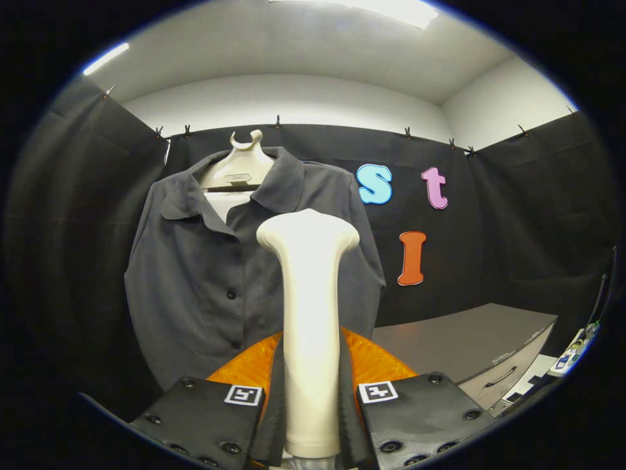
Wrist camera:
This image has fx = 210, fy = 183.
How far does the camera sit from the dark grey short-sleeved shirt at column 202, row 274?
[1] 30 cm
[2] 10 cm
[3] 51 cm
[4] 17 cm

1

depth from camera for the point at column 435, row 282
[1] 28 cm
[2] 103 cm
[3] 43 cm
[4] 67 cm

2

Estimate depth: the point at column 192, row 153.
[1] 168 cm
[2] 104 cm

2

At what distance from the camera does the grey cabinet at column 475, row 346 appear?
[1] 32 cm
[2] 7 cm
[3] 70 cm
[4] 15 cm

1

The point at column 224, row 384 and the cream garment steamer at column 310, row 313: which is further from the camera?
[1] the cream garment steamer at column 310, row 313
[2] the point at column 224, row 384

1

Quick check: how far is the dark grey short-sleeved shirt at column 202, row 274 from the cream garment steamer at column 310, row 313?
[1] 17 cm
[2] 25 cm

2

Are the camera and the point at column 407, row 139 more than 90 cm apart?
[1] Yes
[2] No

1

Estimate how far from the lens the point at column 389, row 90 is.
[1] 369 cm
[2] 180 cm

2

